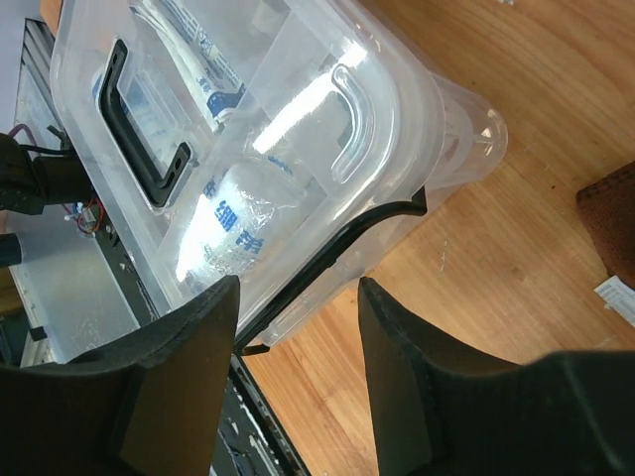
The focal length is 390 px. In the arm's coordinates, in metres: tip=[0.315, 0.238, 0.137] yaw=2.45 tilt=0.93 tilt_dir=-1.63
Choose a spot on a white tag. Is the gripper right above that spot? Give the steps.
White tag: pixel (613, 292)
Going straight down, the gripper lands at: (298, 286)
Error right in the picture ≈ 0.098 m
Error up in the picture ≈ -0.013 m
Picture right, in the arm's axes = (cos(yaw), sin(yaw)) = (cos(2.45), sin(2.45)) = (-0.770, 0.638)
Picture up, in the arm's axes = (-sin(yaw), cos(yaw)) = (-0.638, -0.770)
Move = error right × picture right + error up × picture up = 0.098 × (-0.770, 0.638) + (-0.013) × (-0.638, -0.770) = (-0.067, 0.073) m
New position = tip + move = (0.315, 0.238) + (-0.067, 0.073) = (0.248, 0.311) m
Length of the move = √((-0.067)² + 0.073²) = 0.099 m
Lined up (within 0.02 m)? 0.099 ≥ 0.02, so no
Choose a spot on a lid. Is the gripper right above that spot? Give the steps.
Lid: pixel (236, 128)
Going straight down, the gripper lands at: (298, 286)
Error right in the picture ≈ -0.022 m
Error up in the picture ≈ 0.060 m
Picture right, in the arm's axes = (cos(yaw), sin(yaw)) = (cos(2.45), sin(2.45)) = (-0.770, 0.638)
Picture up, in the arm's axes = (-sin(yaw), cos(yaw)) = (-0.638, -0.770)
Move = error right × picture right + error up × picture up = -0.022 × (-0.770, 0.638) + 0.060 × (-0.638, -0.770) = (-0.021, -0.060) m
New position = tip + move = (0.315, 0.238) + (-0.021, -0.060) = (0.294, 0.178) m
Length of the move = √((-0.021)² + (-0.060)²) = 0.064 m
Lined up (within 0.02 m)? 0.064 ≥ 0.02, so no
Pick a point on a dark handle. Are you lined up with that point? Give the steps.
Dark handle: pixel (157, 185)
Going straight down, the gripper lands at: (298, 286)
Error right in the picture ≈ -0.077 m
Error up in the picture ≈ 0.037 m
Picture right, in the arm's axes = (cos(yaw), sin(yaw)) = (cos(2.45), sin(2.45)) = (-0.770, 0.638)
Picture up, in the arm's axes = (-sin(yaw), cos(yaw)) = (-0.638, -0.770)
Move = error right × picture right + error up × picture up = -0.077 × (-0.770, 0.638) + 0.037 × (-0.638, -0.770) = (0.036, -0.078) m
New position = tip + move = (0.315, 0.238) + (0.036, -0.078) = (0.351, 0.160) m
Length of the move = √(0.036² + (-0.078)²) = 0.086 m
Lined up (within 0.02 m)? 0.086 ≥ 0.02, so no
